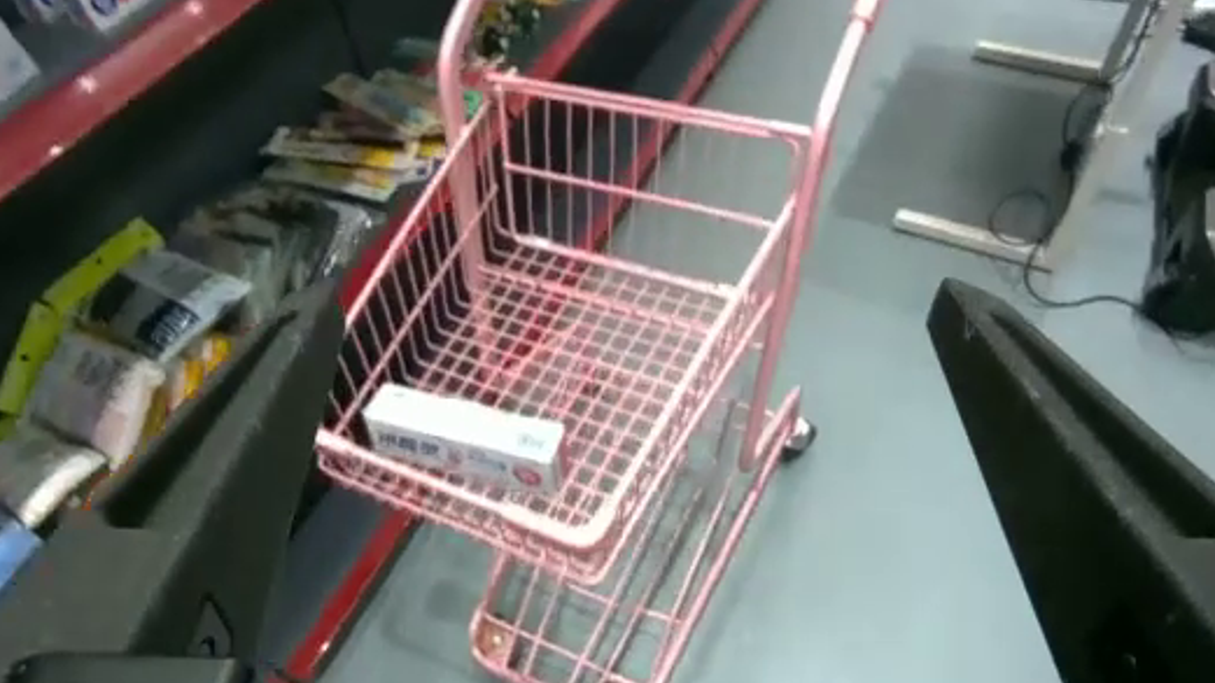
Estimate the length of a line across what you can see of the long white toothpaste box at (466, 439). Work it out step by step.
Real span ~ 18.7 cm
Opposite edges: (365, 416), (561, 461)
Span in pixels = sqrt((561 - 365)**2 + (461 - 416)**2) = 201 px
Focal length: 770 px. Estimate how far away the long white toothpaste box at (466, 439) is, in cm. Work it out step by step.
Distance = focal length * real span / span in pixels = 770 * 18.7 / 201 = 71.6 cm
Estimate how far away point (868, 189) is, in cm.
169.3
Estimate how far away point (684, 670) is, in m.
1.183
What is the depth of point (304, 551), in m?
1.250
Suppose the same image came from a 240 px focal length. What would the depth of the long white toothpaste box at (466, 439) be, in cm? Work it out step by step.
Distance = focal length * real span / span in pixels = 240 * 18.7 / 201 = 22.3 cm
